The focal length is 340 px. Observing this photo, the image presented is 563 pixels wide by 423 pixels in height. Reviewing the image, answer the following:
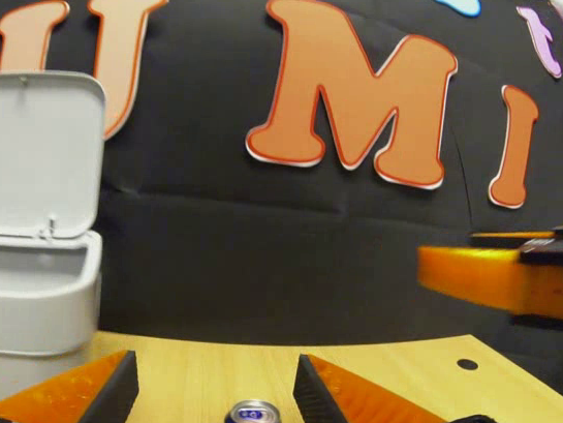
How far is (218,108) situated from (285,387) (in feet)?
1.856

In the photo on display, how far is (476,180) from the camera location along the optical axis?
0.637 meters

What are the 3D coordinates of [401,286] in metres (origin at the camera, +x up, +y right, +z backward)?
(-0.176, 0.263, -0.663)

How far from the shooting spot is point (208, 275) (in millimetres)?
576

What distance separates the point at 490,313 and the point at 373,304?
0.436m

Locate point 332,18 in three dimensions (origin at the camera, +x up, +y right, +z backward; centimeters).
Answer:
(39.1, 11.0, -49.8)

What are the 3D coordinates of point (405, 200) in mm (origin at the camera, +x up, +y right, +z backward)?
(27, 240, -607)

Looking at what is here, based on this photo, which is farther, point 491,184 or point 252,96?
point 491,184

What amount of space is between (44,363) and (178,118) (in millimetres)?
435

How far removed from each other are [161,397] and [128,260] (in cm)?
28.6

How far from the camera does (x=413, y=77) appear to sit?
54.8cm

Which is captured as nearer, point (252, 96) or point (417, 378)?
point (252, 96)

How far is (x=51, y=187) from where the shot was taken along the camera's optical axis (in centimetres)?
33.7

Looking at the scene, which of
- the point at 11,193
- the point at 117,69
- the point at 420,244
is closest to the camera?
the point at 11,193

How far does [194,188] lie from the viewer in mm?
527

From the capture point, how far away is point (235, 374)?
544 millimetres

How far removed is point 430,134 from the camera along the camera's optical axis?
0.579 meters

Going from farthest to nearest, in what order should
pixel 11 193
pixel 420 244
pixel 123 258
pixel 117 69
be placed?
pixel 420 244 → pixel 123 258 → pixel 117 69 → pixel 11 193

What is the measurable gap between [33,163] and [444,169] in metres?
0.696

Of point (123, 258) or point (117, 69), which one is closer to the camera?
point (117, 69)

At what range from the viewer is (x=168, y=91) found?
479 mm

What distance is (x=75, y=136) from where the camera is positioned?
33.7 centimetres

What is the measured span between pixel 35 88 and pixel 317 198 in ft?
1.546
